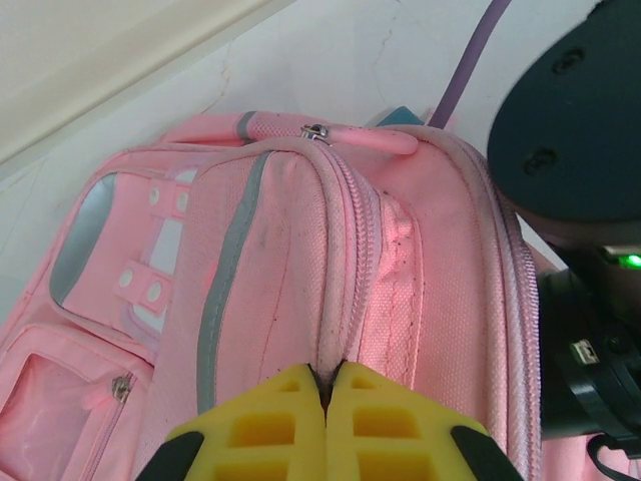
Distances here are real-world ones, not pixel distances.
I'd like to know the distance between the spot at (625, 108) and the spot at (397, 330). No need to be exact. 0.07 m
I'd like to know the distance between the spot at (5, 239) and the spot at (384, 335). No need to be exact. 0.45 m
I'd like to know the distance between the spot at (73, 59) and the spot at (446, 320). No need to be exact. 0.46 m
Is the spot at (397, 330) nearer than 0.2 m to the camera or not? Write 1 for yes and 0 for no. 1
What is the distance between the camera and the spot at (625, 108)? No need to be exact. 0.07 m
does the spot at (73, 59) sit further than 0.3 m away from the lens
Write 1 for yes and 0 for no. 1
